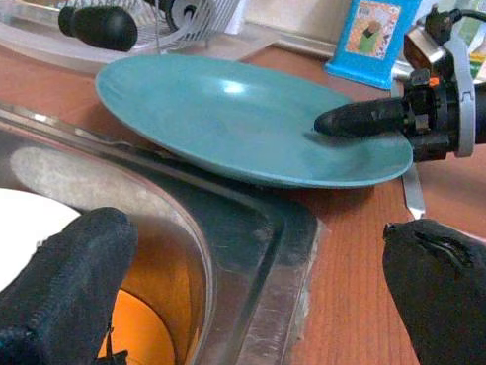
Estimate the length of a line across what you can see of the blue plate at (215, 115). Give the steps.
Physical span ≈ 22.7 cm
Edge pixels: (95, 85), (410, 164)
Apparent span = √((410 - 95)² + (164 - 85)²) = 325 px
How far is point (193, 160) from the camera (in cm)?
23.8
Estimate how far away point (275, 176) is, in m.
0.223
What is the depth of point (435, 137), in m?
0.307
